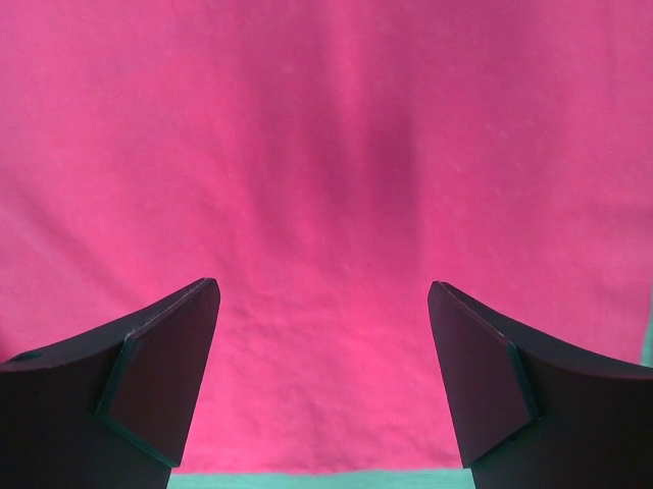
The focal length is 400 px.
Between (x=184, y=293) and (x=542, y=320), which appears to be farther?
(x=542, y=320)

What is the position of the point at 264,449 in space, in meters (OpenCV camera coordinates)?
(-0.044, 0.142, 0.273)

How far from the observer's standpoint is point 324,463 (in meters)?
0.268

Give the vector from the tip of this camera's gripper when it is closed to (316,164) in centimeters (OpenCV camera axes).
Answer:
(-0.3, -5.9, 5.5)

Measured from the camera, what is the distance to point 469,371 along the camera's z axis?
0.110 meters

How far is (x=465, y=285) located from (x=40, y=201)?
25.5 centimetres

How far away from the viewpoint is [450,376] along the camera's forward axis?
127 mm

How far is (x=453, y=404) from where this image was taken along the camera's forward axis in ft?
0.408

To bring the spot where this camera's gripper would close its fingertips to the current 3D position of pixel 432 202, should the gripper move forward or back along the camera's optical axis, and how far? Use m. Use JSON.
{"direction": "forward", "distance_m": 0.051}

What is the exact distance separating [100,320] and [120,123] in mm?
130

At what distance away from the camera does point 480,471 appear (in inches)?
4.04

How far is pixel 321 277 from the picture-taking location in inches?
8.84

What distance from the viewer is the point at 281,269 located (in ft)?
0.745

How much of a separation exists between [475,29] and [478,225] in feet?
0.295

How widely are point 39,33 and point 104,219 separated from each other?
0.335 ft

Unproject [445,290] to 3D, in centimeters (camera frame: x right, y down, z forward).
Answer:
(4.0, 1.6, 13.5)

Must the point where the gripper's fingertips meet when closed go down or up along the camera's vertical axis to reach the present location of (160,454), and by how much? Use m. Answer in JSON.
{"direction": "down", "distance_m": 0.037}

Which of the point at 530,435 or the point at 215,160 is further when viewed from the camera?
the point at 215,160

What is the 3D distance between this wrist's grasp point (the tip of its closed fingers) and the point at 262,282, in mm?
90

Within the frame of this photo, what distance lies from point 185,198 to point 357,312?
0.117 metres

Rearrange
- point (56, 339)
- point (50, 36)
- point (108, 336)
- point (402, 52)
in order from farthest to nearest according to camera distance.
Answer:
point (56, 339), point (50, 36), point (402, 52), point (108, 336)

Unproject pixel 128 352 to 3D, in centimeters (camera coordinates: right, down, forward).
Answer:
(-4.3, 2.4, 8.6)

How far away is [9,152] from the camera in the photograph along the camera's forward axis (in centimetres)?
23.3

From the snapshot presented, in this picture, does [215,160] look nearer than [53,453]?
No

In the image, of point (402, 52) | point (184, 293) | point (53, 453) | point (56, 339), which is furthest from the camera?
point (56, 339)

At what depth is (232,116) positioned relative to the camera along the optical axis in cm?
20.4

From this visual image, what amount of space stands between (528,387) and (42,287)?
293mm
